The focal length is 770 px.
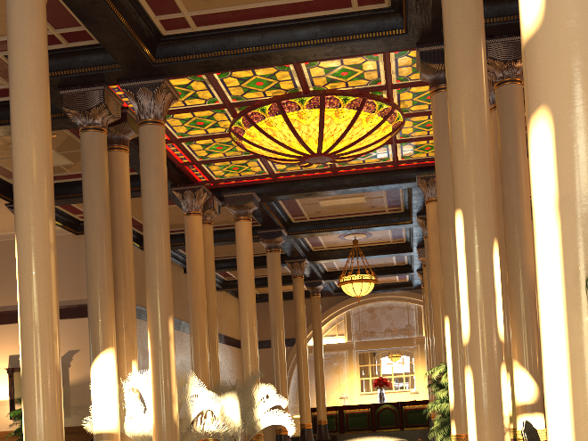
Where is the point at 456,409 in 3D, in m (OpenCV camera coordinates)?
(2.08, 2.35, 9.47)

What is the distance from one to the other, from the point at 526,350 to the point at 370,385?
22142 mm

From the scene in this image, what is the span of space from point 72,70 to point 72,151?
383 cm

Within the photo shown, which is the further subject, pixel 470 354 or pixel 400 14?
pixel 400 14

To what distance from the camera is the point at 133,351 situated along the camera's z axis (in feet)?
36.9

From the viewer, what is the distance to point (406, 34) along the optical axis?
401 inches

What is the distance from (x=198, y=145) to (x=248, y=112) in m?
1.96

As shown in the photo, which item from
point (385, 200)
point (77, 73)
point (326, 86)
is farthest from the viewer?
point (385, 200)

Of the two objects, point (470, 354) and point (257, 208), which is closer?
point (470, 354)

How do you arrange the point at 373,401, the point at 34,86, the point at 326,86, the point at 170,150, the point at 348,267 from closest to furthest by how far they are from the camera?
the point at 34,86 < the point at 326,86 < the point at 170,150 < the point at 348,267 < the point at 373,401

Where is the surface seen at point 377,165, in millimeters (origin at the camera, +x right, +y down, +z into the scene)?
(1654, -1074, 16004)

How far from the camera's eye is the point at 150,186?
10759 millimetres

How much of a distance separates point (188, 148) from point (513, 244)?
6.82m

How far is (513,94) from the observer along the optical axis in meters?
10.3

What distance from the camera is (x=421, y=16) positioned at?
31.9 ft

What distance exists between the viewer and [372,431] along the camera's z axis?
27.7 m

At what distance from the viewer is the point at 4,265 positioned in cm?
2000

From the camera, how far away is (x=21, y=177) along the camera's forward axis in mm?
7270

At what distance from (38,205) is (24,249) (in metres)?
0.41

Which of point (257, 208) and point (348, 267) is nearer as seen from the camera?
point (257, 208)

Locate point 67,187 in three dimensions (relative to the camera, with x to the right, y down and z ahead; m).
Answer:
(-4.52, -0.60, 16.10)

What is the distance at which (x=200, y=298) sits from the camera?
602 inches

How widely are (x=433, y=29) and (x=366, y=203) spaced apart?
30.1 feet
